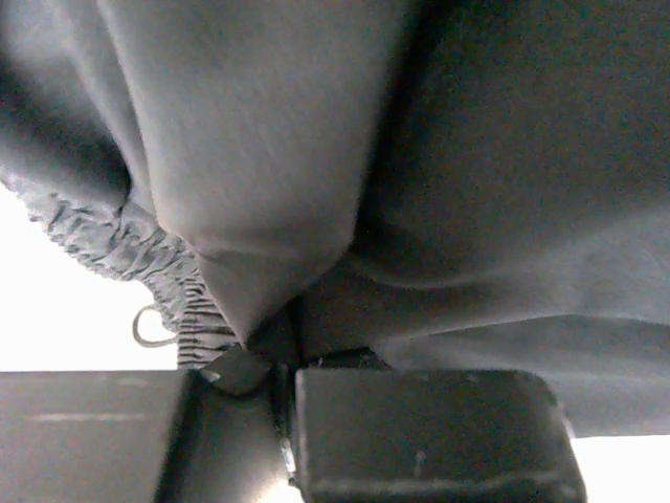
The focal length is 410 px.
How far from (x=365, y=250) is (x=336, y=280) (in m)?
0.012

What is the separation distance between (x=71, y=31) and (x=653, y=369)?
19.4cm

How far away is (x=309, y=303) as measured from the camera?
0.380 feet

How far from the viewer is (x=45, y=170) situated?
12.7cm

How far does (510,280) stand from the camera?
113 mm

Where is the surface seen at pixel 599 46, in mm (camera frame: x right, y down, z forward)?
(50, -38, 74)

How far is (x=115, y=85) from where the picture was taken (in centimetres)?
11.2

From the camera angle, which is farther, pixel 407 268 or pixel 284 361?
pixel 407 268

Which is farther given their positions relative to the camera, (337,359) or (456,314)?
(456,314)

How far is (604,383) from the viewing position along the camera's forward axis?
0.140 m

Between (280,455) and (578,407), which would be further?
(578,407)

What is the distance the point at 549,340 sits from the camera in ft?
0.436

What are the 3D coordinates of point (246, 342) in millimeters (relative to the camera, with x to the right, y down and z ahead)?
(-19, 20, 97)

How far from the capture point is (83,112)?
4.87 inches

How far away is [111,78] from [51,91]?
0.078 feet

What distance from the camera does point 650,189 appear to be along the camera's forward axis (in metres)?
0.087

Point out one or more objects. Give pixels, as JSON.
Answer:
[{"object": "gathered elastic waistband", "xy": [126, 240]}]
